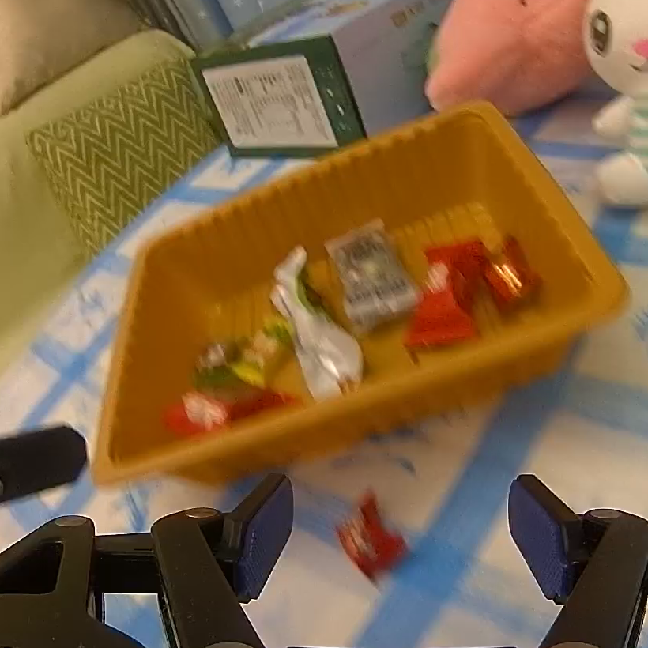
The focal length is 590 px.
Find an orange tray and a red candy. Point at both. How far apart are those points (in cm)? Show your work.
Orange tray: pixel (457, 175), depth: about 39.6 cm
Red candy: pixel (369, 542), depth: about 25.6 cm
Difference across the image: about 21.3 cm
Depth difference = 39.6 - 25.6 = 14.0 cm
Straight-line distance = sqrt(difference across the image^2 + depth difference^2) = sqrt(21.3^2 + 14.0^2) = 25.5 cm
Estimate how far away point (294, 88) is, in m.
0.494
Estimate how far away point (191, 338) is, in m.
0.396
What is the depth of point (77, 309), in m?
0.506
